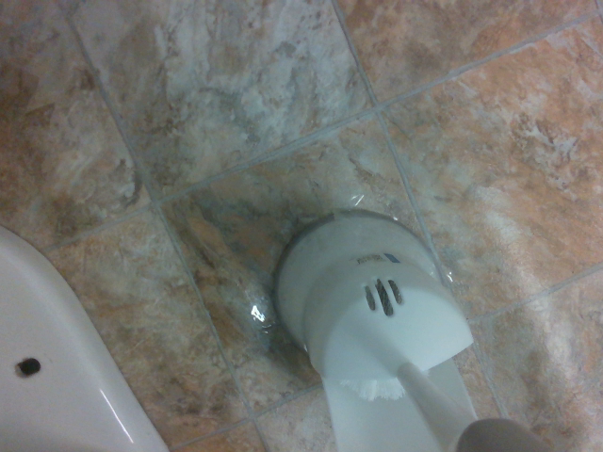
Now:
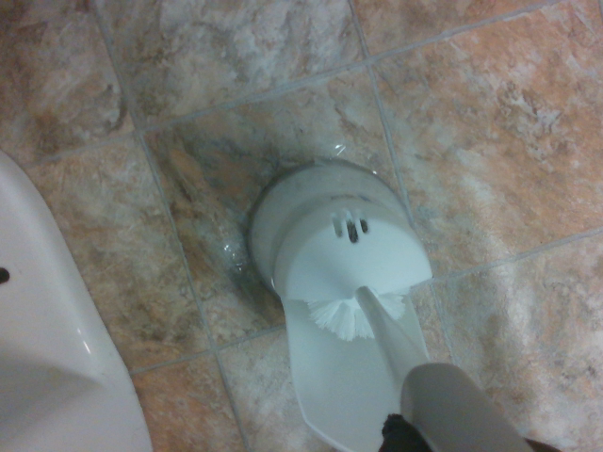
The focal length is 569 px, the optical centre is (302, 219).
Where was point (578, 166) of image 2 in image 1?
[601, 191]
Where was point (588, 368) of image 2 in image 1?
out of view
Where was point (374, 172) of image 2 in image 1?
[395, 219]
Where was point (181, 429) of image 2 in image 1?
out of view
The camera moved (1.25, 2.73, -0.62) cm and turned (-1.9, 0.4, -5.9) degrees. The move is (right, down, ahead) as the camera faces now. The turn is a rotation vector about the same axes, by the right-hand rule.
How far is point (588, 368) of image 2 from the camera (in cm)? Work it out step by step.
Match in image 1: out of view, so can't triangulate
Estimated depth ≈ 44.9 cm
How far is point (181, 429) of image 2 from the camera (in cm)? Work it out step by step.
Match in image 1: out of view, so can't triangulate
Estimated depth ≈ 44.3 cm
